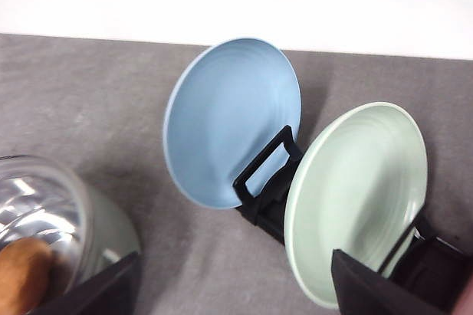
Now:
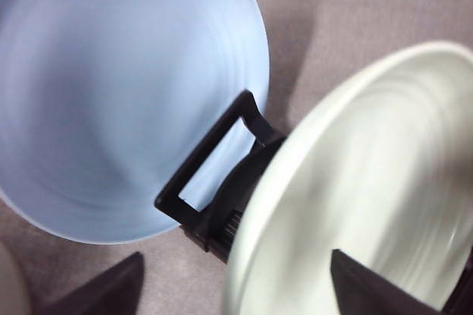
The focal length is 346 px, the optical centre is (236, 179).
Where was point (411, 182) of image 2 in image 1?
[379, 176]
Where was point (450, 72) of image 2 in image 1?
[394, 117]
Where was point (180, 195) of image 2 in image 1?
[246, 183]
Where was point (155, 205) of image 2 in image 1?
[232, 186]
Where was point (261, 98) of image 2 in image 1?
[295, 132]
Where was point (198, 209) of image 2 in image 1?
[253, 196]
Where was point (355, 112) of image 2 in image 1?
[348, 130]
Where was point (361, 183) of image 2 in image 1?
[351, 170]
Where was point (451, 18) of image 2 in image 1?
[415, 93]
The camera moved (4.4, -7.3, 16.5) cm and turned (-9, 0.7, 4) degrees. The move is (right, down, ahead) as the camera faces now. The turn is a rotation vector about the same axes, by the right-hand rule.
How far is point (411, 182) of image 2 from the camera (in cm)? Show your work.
Match in image 1: (379, 176)
Lens distortion: small
Without the rotation = (379, 176) rotated by (9, -0.7, -4) degrees = (374, 111)
Parallax in y = 111 - 182 = -71 px
Pixels from centre = 111 - 179 = -68 px
Depth = (focal length × move down - pixels from centre × move ahead) / parallax = (346 × (-7.3) - (-68) × 16.5) / (-71) = (-2525.8 - (-1122)) / (-71) = -1403.8 / (-71) = 19.8 cm
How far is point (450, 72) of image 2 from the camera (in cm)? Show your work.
Match in image 1: (394, 117)
Lens distortion: small
Without the rotation = (394, 117) rotated by (9, -0.7, -4) degrees = (389, 48)
Parallax in x = 389 - 450 = -61 px
Pixels from centre = 389 - 236 = 153 px
Depth = (focal length × move right - pixels from centre × move ahead) / parallax = (346 × 4.4 - 153 × 16.5) / (-61) = (1522.4 - 2524.5) / (-61) = -1002.1 / (-61) = 16.4 cm
